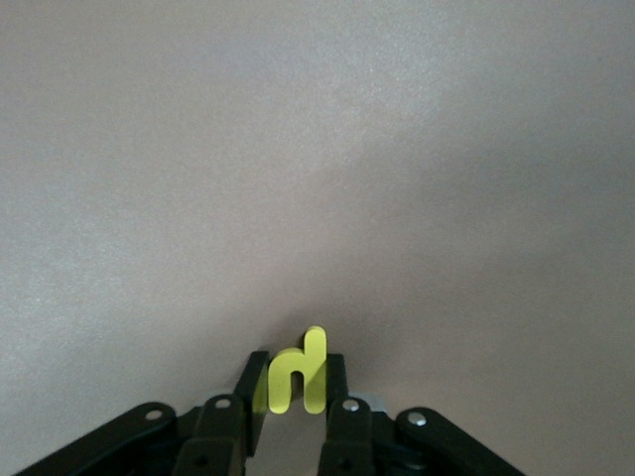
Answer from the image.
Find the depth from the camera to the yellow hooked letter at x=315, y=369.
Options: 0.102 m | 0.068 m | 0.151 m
0.151 m
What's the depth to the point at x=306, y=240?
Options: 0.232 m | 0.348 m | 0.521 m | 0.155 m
0.155 m
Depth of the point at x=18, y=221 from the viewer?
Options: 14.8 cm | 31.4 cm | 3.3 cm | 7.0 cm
14.8 cm
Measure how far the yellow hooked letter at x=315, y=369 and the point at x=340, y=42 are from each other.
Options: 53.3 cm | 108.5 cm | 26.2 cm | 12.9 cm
12.9 cm
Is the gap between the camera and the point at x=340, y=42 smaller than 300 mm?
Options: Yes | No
Yes
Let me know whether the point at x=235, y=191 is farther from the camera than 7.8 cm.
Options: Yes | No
Yes
